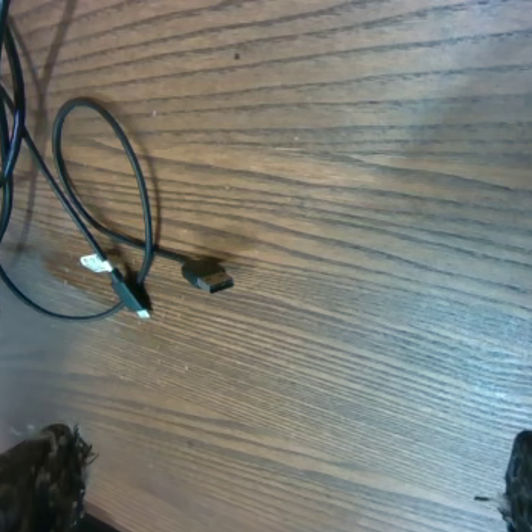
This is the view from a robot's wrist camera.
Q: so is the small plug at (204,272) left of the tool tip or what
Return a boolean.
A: True
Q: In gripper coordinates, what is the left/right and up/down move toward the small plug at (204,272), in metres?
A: 0.046 meters to the left / 0.023 meters down
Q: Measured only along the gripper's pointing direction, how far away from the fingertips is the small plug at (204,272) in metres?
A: Approx. 0.134 meters
